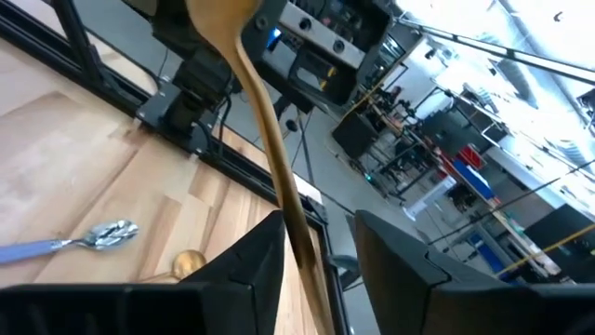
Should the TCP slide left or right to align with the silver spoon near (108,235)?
left
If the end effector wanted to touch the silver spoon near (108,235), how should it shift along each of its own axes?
left: 21.3 cm; down: 12.5 cm; forward: 18.0 cm
